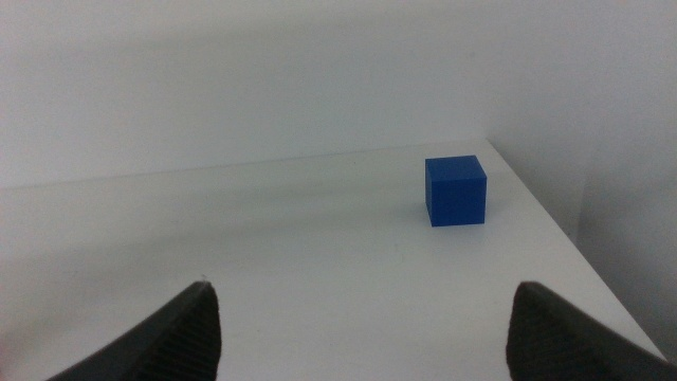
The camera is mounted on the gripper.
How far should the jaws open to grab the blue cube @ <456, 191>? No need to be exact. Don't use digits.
five centimetres
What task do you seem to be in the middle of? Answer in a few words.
Possibly reaching for a blue block
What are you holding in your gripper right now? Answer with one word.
Nothing
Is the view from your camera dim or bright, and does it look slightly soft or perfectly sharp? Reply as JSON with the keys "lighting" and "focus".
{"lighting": "dim", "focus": "slightly soft"}
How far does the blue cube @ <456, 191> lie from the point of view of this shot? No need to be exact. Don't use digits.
forty-four centimetres
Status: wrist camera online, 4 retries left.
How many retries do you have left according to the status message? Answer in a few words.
4 retries left
